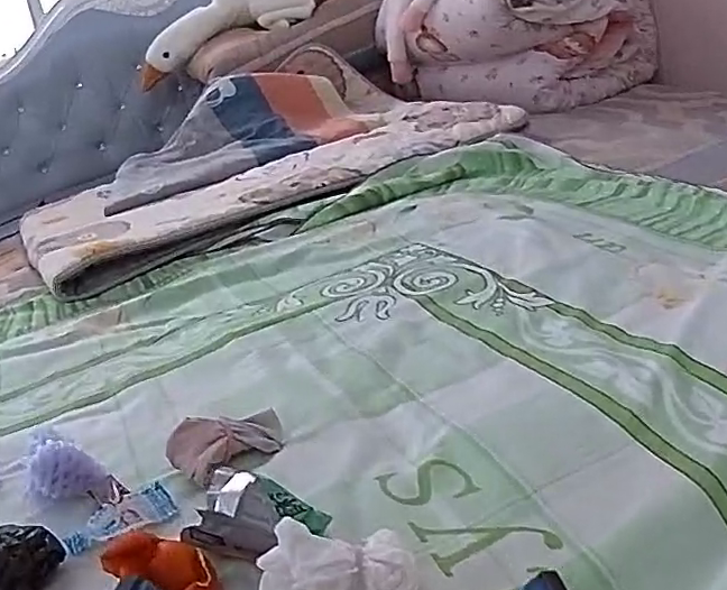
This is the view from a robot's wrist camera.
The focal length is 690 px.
Question: quick q: the surface at (85, 292) farther from cam than the surface at (633, 397)? True or false?
Answer: True

Question: Tell me how far into the scene the surface at (628, 85) sits, measured from the camera. Tell me briefly.
Answer: 164 cm.

Question: Taking the surface at (688, 348) as the closer one, how much farther is the surface at (699, 127)? Tell me briefly.
Answer: About 73 cm.

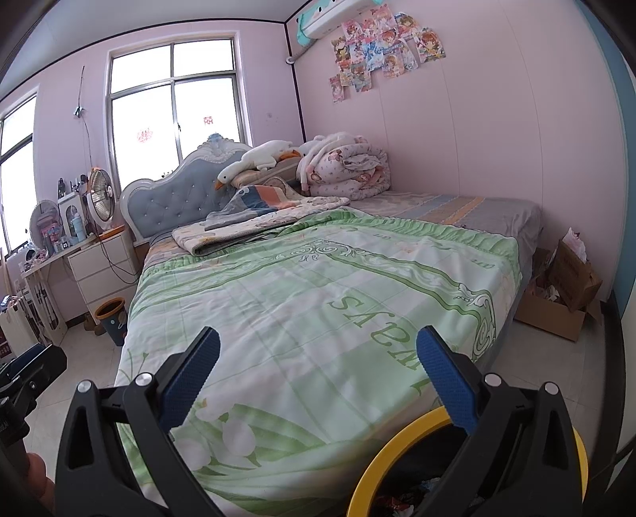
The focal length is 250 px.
Question: quick q: the surface at (258, 111) farther from cam than the surface at (416, 155)? True or false?
Answer: True

Question: Tell me how far into the scene the surface at (405, 355) sits, measured from the camera. Tell me briefly.
Answer: 32 cm.

Question: Taking the surface at (328, 414) as the closer one, how much farther is the surface at (193, 137)? Tell me briefly.
Answer: About 181 cm.

